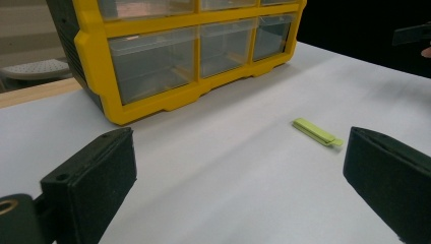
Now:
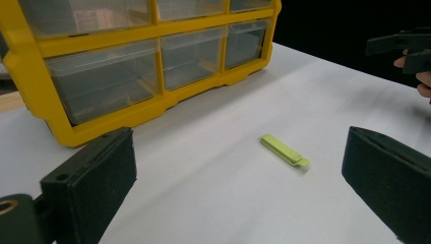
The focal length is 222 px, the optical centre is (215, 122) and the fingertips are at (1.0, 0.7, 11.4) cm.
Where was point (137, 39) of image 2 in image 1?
[181, 25]
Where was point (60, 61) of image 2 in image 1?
[119, 42]
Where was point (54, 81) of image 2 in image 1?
[113, 61]
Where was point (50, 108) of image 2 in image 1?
[107, 85]
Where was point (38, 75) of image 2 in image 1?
[101, 53]
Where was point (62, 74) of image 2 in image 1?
[120, 54]
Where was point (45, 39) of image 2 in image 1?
[109, 21]
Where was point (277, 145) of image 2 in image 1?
[310, 127]
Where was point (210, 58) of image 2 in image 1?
[238, 50]
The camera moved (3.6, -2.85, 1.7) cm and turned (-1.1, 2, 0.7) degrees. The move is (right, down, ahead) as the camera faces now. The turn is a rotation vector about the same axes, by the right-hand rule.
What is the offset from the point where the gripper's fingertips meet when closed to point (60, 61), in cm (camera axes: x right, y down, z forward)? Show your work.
Same point in image 1: (119, 42)
Lens distortion: small
Without the rotation = (119, 42) rotated by (1.1, -2, -0.7) degrees = (108, 37)
Disparity in x = 108 - 60 = 48 px
Pixels from centre = 108 - 215 = -107 px
Depth = (focal length · move right - pixels from centre · move ahead) / disparity = (222 · 3.6 - (-107) · 1.7) / 48 = (799.2 - (-181.9)) / 48 = 981.1 / 48 = 20.4 cm
Right of the camera ≈ -14.5 cm
Down from the camera ≈ -5.7 cm
Offset = (right, down, depth) - fingertips = (-14.5, -5.7, 20.4) - (1.0, 0.7, 11.4) = (-15.5, -6.4, 9.0) cm
Between the fingers? no
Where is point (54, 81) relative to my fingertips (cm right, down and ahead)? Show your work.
Same point in image 1: (113, 61)
Lens distortion: small
Without the rotation = (113, 61) rotated by (1.1, -2, -0.7) degrees = (102, 57)
Disparity in x = 102 - 54 = 48 px
Pixels from centre = 102 - 215 = -113 px
Depth = (focal length · move right - pixels from centre · move ahead) / disparity = (222 · 3.6 - (-113) · 1.7) / 48 = (799.2 - (-192.1)) / 48 = 991.3 / 48 = 20.7 cm
Right of the camera ≈ -15.3 cm
Down from the camera ≈ -3.8 cm
Offset = (right, down, depth) - fingertips = (-15.3, -3.8, 20.7) - (1.0, 0.7, 11.4) = (-16.3, -4.5, 9.3) cm
Between the fingers? no
